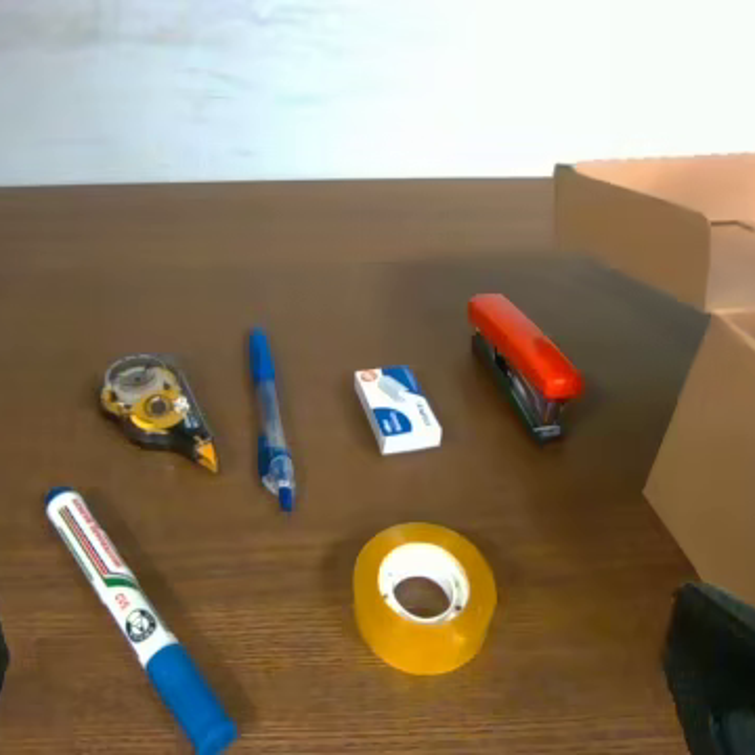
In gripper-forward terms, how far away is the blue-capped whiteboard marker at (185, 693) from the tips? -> approx. 9.0 centimetres
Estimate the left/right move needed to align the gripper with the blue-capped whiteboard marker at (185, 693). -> left 5.3 centimetres
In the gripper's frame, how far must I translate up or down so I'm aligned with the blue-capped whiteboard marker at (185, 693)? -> down 12.6 centimetres
